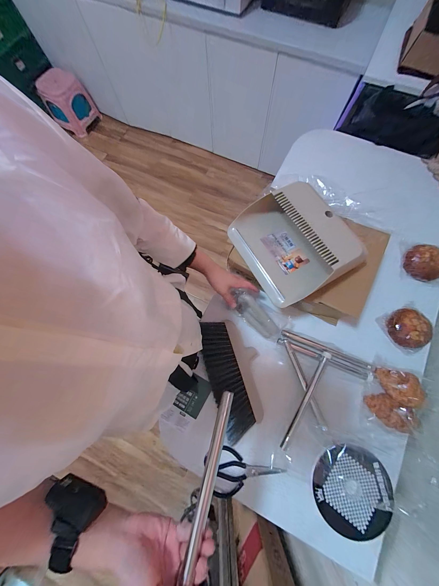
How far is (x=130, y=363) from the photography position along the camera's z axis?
8.46 inches

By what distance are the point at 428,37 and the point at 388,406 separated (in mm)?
1194

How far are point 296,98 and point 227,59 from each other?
40.1cm

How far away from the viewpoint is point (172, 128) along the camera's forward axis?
60.49 inches

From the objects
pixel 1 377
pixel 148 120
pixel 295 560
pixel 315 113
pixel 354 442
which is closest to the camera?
pixel 1 377

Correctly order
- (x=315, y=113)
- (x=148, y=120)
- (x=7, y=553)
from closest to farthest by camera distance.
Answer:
(x=7, y=553), (x=315, y=113), (x=148, y=120)

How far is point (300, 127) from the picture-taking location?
1.211 metres

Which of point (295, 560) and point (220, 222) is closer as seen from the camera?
point (295, 560)

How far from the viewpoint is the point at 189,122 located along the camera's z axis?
1.469m

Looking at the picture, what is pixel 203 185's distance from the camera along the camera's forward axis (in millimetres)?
1510

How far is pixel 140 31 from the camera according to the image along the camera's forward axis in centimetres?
108.4

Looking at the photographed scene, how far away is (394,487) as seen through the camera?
454 millimetres

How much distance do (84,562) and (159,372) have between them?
0.238 metres

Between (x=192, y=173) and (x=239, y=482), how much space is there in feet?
5.667

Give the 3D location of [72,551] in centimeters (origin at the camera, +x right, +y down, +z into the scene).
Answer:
(-17.6, 30.8, 24.4)

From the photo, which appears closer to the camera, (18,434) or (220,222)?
(18,434)

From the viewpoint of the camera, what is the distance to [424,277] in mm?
587

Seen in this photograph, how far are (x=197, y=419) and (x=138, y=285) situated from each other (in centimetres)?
46.1

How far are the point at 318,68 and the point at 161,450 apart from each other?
1991 millimetres

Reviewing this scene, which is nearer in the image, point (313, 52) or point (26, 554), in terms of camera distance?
point (26, 554)

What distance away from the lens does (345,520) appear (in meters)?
0.453

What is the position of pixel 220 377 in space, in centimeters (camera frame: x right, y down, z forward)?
(0.2, 21.8, 52.8)

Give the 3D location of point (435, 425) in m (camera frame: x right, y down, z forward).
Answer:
(0.497, 0.305, 0.471)
